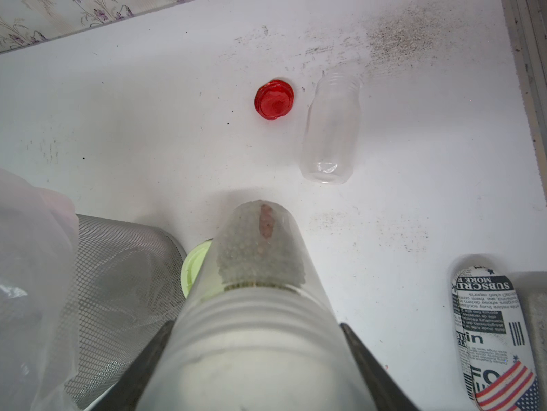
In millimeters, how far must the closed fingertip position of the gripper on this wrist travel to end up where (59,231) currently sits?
184

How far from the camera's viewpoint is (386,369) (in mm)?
329

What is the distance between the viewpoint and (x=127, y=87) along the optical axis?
0.44 metres

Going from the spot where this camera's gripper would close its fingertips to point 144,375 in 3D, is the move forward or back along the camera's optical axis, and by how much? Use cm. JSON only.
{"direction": "back", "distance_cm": 3.0}

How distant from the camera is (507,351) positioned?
281 mm

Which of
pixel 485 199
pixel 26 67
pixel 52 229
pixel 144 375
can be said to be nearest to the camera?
pixel 144 375

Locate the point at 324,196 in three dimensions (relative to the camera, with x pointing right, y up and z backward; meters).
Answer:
(0.078, 0.014, -0.366)

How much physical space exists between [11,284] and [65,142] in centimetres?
45.6

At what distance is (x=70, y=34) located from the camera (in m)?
0.48

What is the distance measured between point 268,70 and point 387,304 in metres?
0.40

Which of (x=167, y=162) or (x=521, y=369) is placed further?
(x=167, y=162)

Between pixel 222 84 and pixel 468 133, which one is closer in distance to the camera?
pixel 468 133

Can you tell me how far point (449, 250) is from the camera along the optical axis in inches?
13.22

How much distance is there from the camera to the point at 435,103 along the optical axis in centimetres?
36.1

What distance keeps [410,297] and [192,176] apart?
0.38 m

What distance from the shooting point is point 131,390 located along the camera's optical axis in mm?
61

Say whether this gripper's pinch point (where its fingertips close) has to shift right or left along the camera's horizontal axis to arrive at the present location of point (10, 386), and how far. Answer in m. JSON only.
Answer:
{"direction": "left", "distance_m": 0.137}

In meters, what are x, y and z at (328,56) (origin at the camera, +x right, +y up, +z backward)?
(0.090, 0.233, -0.392)

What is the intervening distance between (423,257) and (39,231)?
0.42 meters

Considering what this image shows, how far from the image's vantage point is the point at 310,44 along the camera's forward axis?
1.308 ft

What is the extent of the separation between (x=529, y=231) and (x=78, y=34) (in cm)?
86.8

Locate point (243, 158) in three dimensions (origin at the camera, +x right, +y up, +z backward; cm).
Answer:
(-5.2, 7.5, -39.0)

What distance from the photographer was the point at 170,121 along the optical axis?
0.42 m

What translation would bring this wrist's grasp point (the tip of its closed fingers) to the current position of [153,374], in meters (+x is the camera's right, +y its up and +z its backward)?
(-0.029, 0.004, 0.030)

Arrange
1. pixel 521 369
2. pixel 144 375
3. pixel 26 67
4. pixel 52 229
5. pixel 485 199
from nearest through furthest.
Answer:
pixel 144 375 → pixel 52 229 → pixel 521 369 → pixel 485 199 → pixel 26 67

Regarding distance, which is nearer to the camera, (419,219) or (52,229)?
(52,229)

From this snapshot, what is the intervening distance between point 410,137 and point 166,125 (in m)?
0.41
